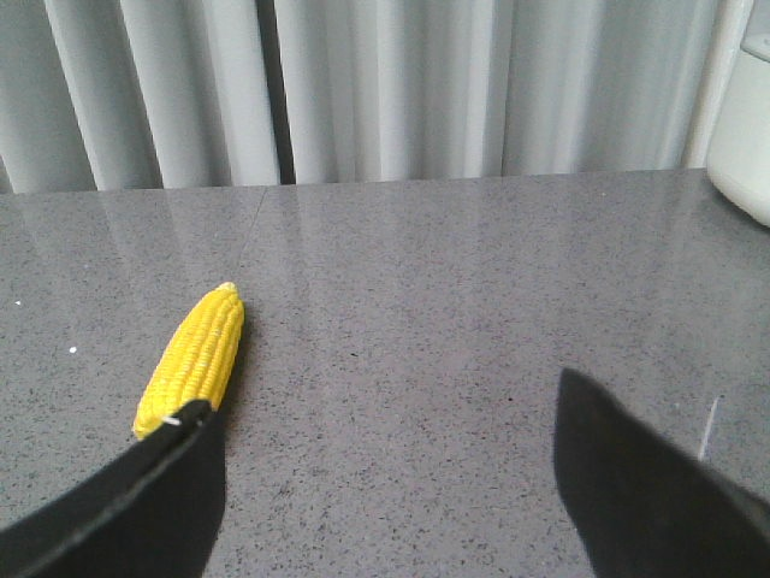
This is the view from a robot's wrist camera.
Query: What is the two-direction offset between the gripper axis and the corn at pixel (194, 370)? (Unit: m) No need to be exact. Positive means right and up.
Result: -0.13, -0.12
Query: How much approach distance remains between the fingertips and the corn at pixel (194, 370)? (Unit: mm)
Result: 245
